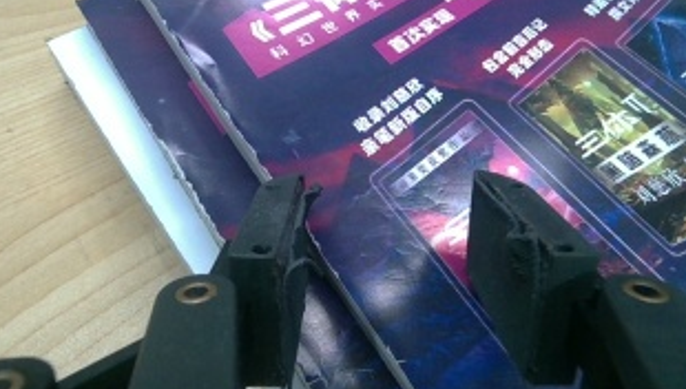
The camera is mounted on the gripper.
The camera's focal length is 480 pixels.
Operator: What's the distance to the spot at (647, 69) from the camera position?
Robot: around 5.6 inches
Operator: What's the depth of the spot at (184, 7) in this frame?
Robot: around 5.6 inches
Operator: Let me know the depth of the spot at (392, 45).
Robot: around 5.5 inches
